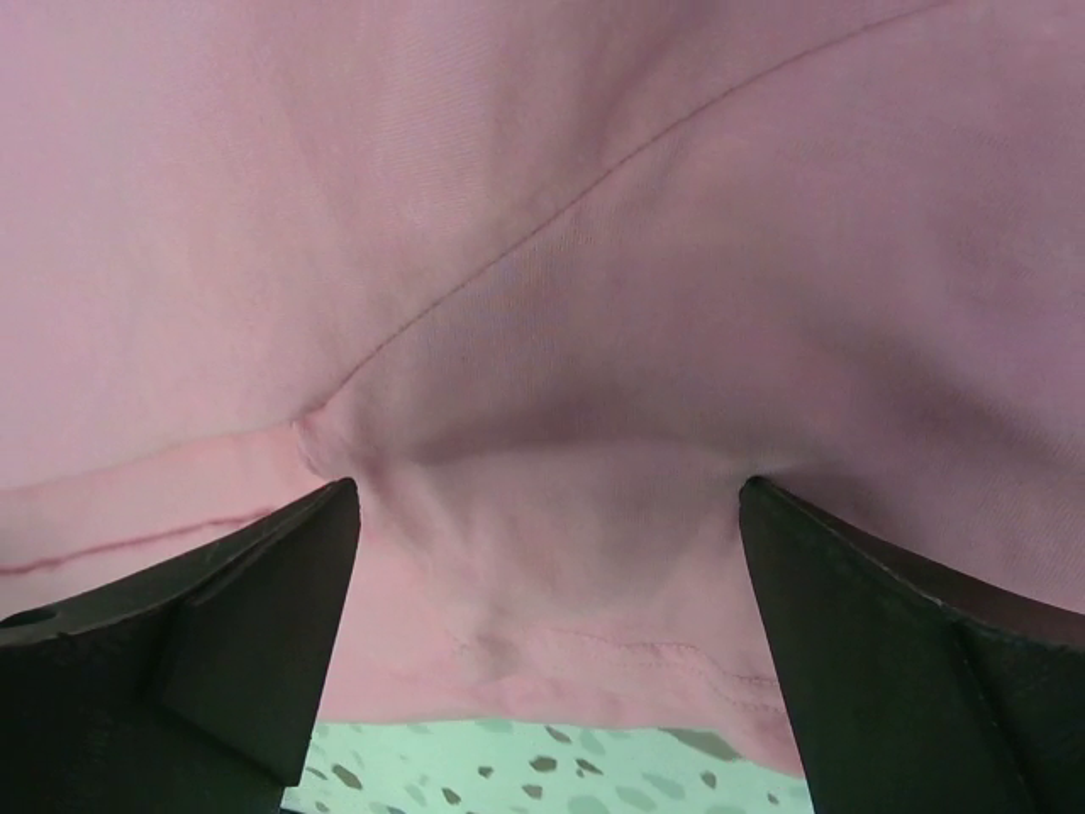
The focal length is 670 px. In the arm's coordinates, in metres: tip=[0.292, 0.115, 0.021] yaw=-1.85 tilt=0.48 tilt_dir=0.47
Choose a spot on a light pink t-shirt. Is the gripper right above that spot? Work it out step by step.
Light pink t-shirt: at (548, 270)
Where the gripper would land: (564, 473)
Offset right in the picture: about -0.004 m
Offset up in the picture: about 0.049 m
Picture right, in the arm's axes = (cos(yaw), sin(yaw)) = (cos(-1.85), sin(-1.85)) = (-0.276, -0.961)
Picture up, in the arm's axes = (-sin(yaw), cos(yaw)) = (0.961, -0.276)
Move = offset right * picture right + offset up * picture up = -0.004 * (-0.276, -0.961) + 0.049 * (0.961, -0.276) = (0.048, -0.010) m
Goal = tip + move = (0.292, 0.115) + (0.048, -0.010) = (0.340, 0.105) m
Length of the move = sqrt(0.048^2 + (-0.010)^2) = 0.049 m
Lined up (within 0.02 m)? 0.049 >= 0.02, so no
